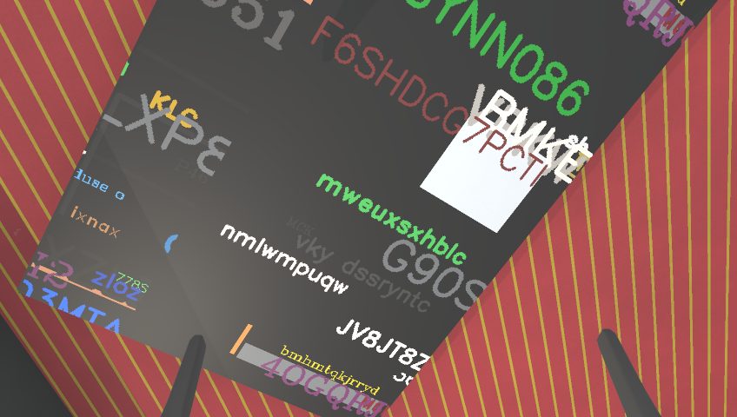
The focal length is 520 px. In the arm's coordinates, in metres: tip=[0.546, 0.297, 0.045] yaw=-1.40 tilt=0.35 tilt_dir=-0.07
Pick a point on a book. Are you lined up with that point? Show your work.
Book: at (335, 176)
Spot straight below the gripper: (369, 213)
Offset right in the picture ≈ -0.012 m
Offset up in the picture ≈ 0.014 m
Picture right, in the arm's axes = (cos(yaw), sin(yaw)) = (cos(-1.40), sin(-1.40)) = (0.170, -0.985)
Picture up, in the arm's axes = (-sin(yaw), cos(yaw)) = (0.985, 0.170)
Move = offset right * picture right + offset up * picture up = -0.012 * (0.170, -0.985) + 0.014 * (0.985, 0.170) = (0.012, 0.014) m
Goal = tip + move = (0.546, 0.297) + (0.012, 0.014) = (0.558, 0.311) m
Distance to move = sqrt(0.012^2 + 0.014^2) = 0.018 m
Lined up (within 0.02 m)? 0.018 < 0.02, so yes
